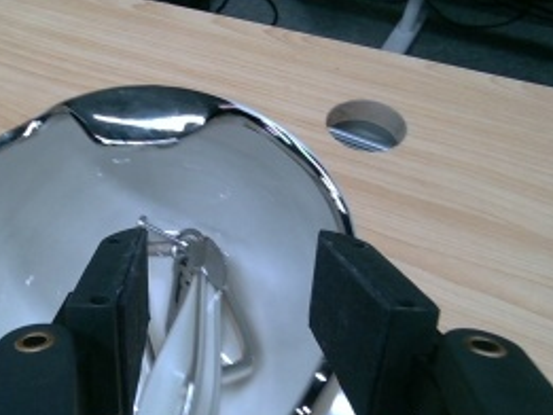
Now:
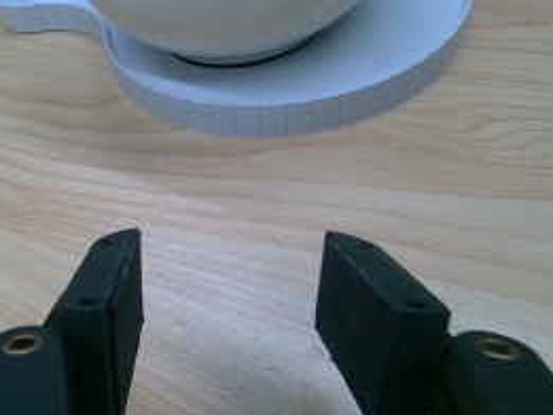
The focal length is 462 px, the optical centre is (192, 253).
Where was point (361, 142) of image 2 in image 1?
out of view
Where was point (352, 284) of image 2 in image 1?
on the gripper
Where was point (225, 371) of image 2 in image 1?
out of view
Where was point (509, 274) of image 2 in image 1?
out of view
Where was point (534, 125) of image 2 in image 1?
out of view
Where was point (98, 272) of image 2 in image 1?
on the gripper
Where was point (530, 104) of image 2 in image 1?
out of view
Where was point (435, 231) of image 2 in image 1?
out of view
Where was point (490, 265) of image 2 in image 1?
out of view
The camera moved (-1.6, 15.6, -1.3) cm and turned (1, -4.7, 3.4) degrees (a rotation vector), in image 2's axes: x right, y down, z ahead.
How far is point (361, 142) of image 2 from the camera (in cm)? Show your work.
Match in image 1: out of view, so can't triangulate
Estimated depth ≈ 17.3 cm
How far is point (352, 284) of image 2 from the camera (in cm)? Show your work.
Match in image 1: it moves with the camera, so can't triangulate
Estimated depth ≈ 9.0 cm
